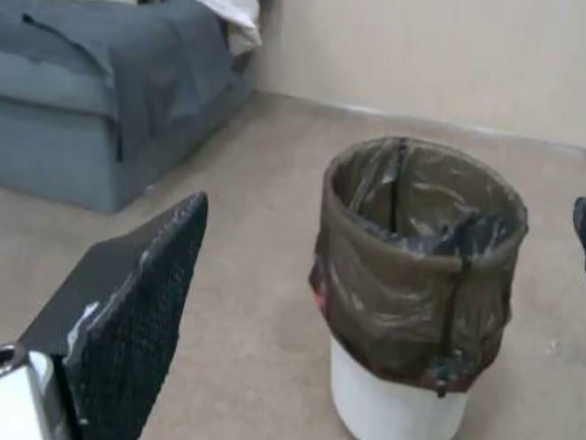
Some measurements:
what is distance of point [279, 149] to the camera
(a) 122.2 cm
(b) 25.7 cm
(c) 72.7 cm
(d) 43.2 cm
-> a
Where along the depth axis is point [206, 82], counting from the camera?
(a) 111.5 cm
(b) 173.6 cm
(c) 270.3 cm
-> a
How far are point [231, 148] and point [274, 328] from each other?
(a) 58.5 cm
(b) 33.3 cm
-> a
From this vantage point, how far off is point [272, 312]?
(a) 21.4 cm
(b) 74.1 cm
(c) 39.8 cm
-> b
Say the depth of point [274, 328].
(a) 71.4 cm
(b) 50.0 cm
-> a
What is the Euclidean distance between point [279, 149] and point [311, 167]?
(a) 7.9 cm
(b) 11.4 cm
-> b
What's the range from the camera to point [311, 167]?
(a) 115.5 cm
(b) 54.1 cm
(c) 79.1 cm
-> a
